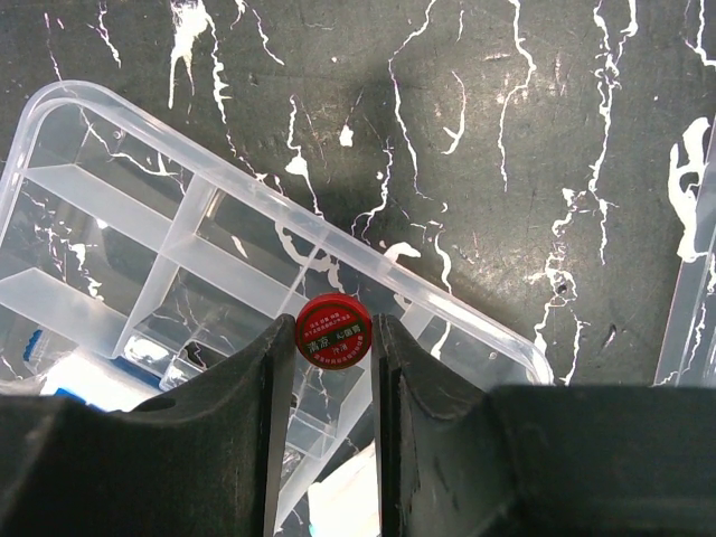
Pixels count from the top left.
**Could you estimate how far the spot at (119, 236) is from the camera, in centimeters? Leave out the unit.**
17.5

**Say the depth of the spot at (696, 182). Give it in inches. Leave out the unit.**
6.2

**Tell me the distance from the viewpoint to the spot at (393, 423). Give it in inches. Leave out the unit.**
3.2

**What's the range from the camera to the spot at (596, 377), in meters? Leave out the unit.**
0.184

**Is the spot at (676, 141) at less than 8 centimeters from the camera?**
no

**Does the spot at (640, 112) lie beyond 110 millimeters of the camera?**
yes

